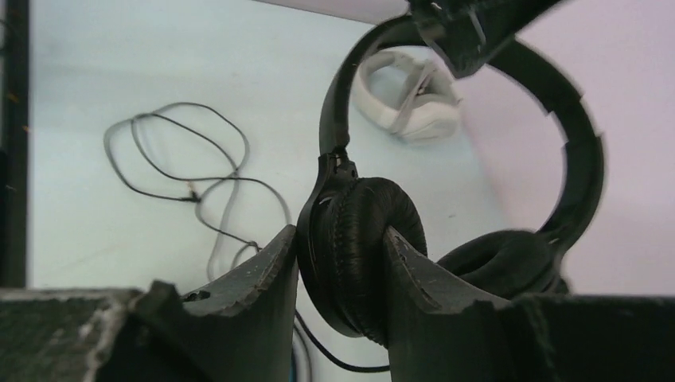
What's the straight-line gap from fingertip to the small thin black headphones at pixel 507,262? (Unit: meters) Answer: That's about 0.08 m.
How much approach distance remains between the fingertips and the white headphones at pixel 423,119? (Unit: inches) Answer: Estimated 14 in.
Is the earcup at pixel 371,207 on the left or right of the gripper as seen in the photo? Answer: For the earcup at pixel 371,207, it's right.
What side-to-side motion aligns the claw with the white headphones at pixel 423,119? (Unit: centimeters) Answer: 14 cm right or so.
